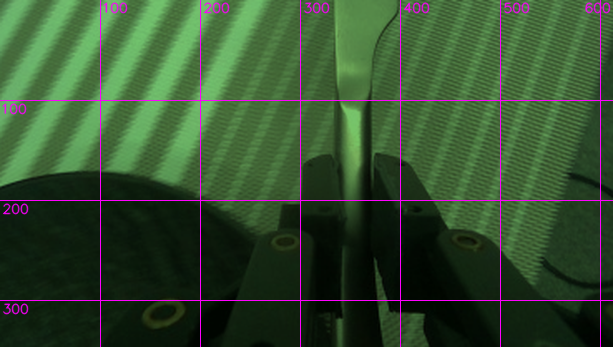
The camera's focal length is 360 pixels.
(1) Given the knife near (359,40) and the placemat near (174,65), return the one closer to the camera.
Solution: The knife.
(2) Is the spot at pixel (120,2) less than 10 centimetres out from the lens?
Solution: No.
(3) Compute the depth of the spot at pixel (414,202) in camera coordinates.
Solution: ~7.9 centimetres.
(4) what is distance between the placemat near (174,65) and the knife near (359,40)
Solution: ~10.6 centimetres.
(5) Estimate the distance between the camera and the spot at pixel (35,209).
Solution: ~14.3 centimetres.
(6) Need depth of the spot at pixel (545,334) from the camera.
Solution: ~4.7 centimetres.
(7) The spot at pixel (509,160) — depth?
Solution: ~14.9 centimetres.
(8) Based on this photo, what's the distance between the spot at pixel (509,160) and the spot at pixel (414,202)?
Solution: ~9.4 centimetres.
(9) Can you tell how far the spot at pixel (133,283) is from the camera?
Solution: ~14.1 centimetres.
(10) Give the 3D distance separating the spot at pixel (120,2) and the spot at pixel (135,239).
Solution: ~12.0 centimetres.
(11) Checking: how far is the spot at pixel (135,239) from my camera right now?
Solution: ~14.1 centimetres.
